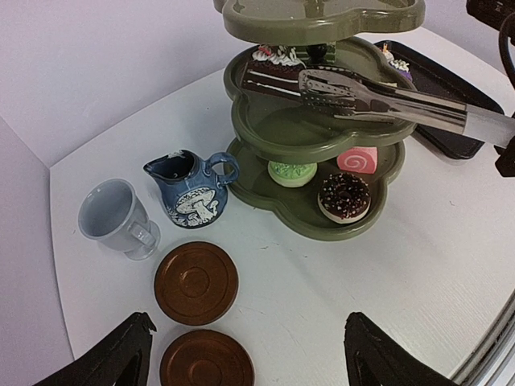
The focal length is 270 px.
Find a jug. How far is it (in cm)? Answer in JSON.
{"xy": [194, 190], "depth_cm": 33.3}
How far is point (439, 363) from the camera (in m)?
0.217
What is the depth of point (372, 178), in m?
0.363
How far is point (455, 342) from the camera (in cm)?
22.5
